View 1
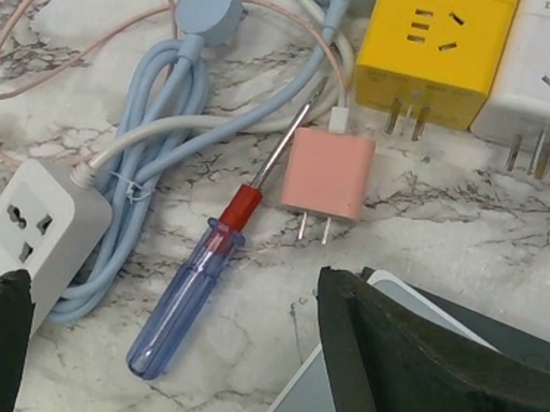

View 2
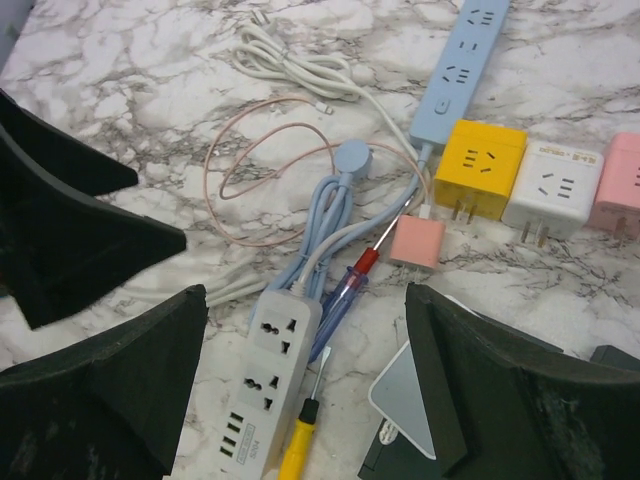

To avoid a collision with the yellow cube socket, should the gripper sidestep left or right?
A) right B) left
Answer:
B
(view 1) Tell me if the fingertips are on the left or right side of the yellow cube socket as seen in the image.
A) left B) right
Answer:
A
